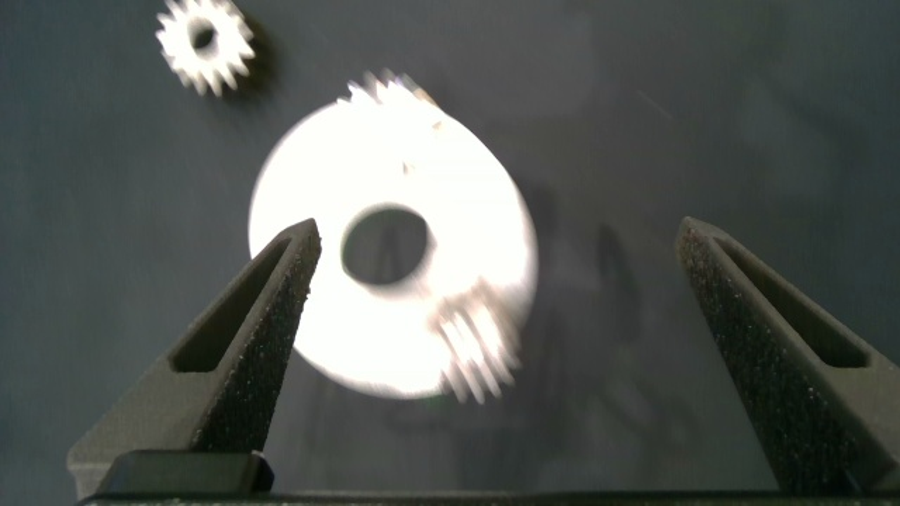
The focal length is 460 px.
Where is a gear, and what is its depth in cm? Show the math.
Position in the image: (204, 35)
Edges: (163, 47), (251, 47)
Apparent span = 251 - 163 = 88 px
True span ~ 4.1 cm
Depth = focal length * true span / apparent span = 460 * 4.1 / 88 = 21.4 cm
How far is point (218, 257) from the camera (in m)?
0.24
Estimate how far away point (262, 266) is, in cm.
10.1
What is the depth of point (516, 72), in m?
0.22
